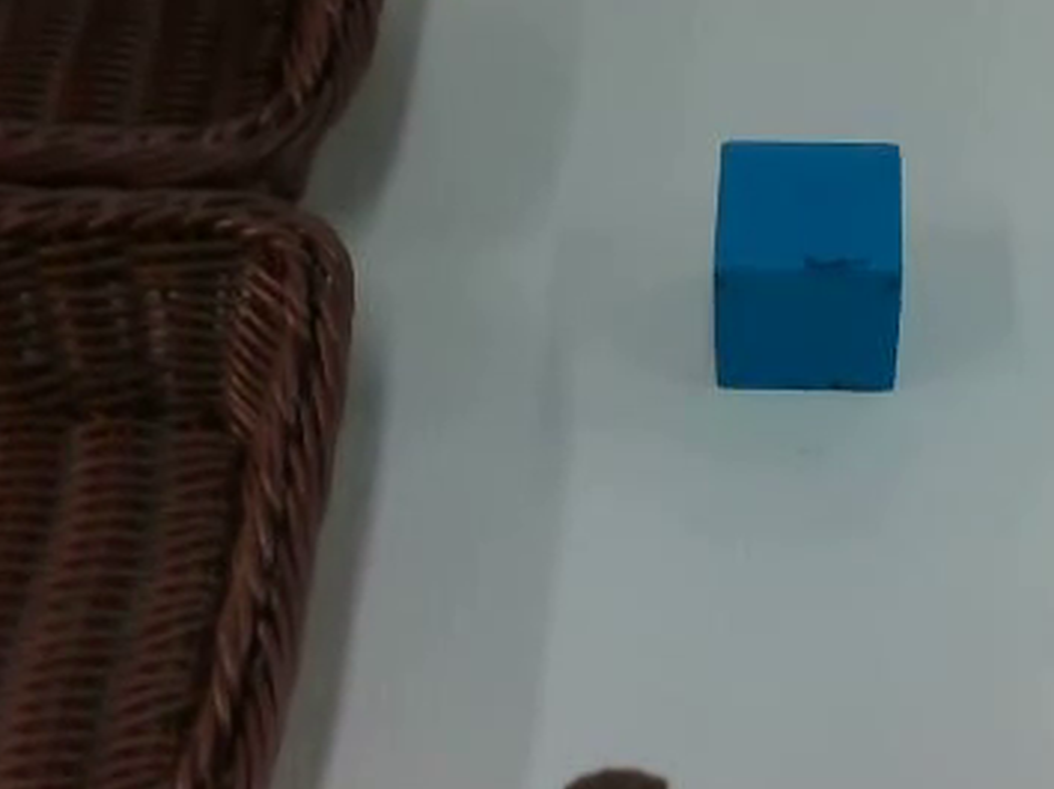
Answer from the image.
For the quickest grab of the blue cube at (x=805, y=212), should the gripper parked at the right or left edge of the picture be used?
right
Is the blue cube at (x=805, y=212)'s pixel x-coordinate greater than half the image width?
yes
